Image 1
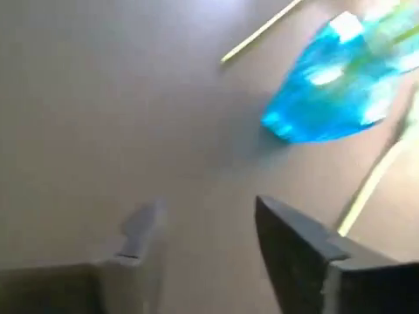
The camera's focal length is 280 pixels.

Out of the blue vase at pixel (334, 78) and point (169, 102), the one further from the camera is point (169, 102).
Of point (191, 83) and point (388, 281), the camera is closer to point (388, 281).
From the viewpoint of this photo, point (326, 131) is 225 millimeters away.
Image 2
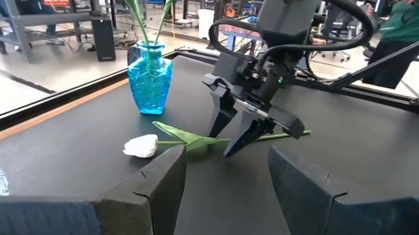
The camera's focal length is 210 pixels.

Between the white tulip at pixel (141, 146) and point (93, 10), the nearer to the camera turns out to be the white tulip at pixel (141, 146).
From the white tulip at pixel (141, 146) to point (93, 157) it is 69 millimeters.
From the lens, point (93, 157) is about 297 millimeters away.
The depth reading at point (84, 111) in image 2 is 393 millimeters.
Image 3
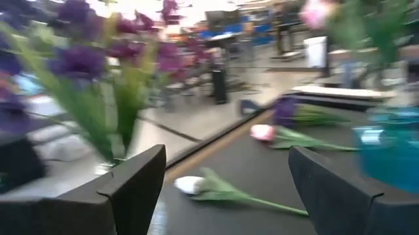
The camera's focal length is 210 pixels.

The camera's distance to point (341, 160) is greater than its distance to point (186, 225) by 71 millimeters.
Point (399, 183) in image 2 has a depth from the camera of 311 millimeters.
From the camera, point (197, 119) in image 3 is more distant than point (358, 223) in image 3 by 3249 millimeters.
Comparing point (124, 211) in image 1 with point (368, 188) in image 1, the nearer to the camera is point (124, 211) in image 1.
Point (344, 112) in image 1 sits 205 millimeters from the camera.
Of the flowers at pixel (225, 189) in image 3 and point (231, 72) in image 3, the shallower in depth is the flowers at pixel (225, 189) in image 3.
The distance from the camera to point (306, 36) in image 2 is 249 millimeters.
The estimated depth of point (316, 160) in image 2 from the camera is 337 millimeters.
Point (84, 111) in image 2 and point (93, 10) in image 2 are 3847 millimeters apart.
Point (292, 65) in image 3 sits 5041 millimeters from the camera.
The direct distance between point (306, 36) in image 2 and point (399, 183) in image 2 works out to 263 millimeters.
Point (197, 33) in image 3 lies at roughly 4136 millimeters from the camera.
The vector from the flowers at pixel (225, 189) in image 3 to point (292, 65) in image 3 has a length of 5242 millimeters.
